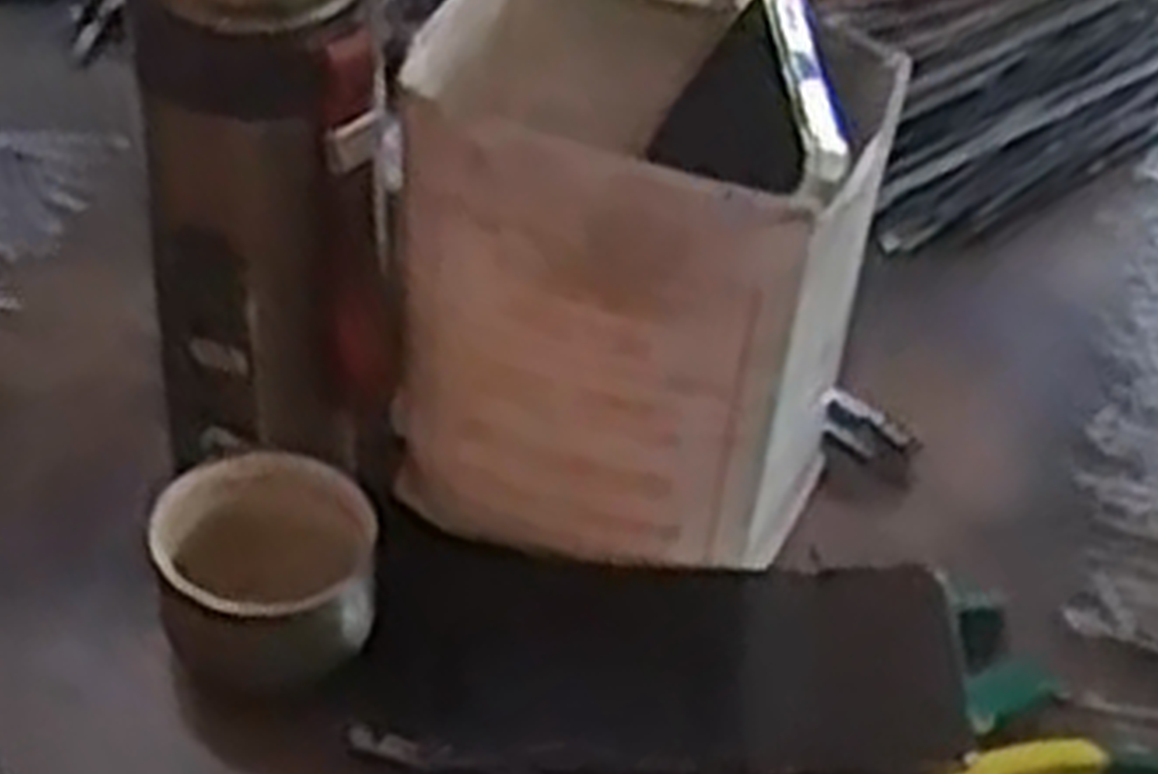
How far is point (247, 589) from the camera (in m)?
0.599
